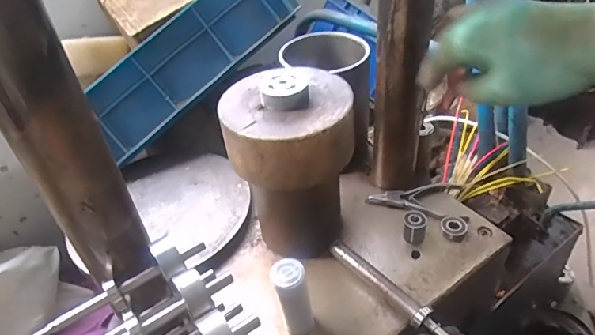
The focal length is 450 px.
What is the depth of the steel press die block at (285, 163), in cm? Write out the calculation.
Edges: (285, 68), (285, 256)
Real size ≈ 23.0 cm
Apparent size = 256 - 68 = 188 px
Distance from the camera = focal length × real size / apparent size = 450 × 23.0 / 188 = 55.1 cm
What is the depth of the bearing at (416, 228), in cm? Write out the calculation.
Edges: (414, 210), (414, 245)
Real size ≈ 4.7 cm
Apparent size = 245 - 210 = 35 px
Distance from the camera = focal length × real size / apparent size = 450 × 4.7 / 35 = 60.4 cm
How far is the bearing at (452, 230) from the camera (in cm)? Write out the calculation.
Edges: (440, 228), (468, 228)
Real size ≈ 3.8 cm
Apparent size = 468 - 440 = 28 px
Distance from the camera = focal length × real size / apparent size = 450 × 3.8 / 28 = 61.1 cm
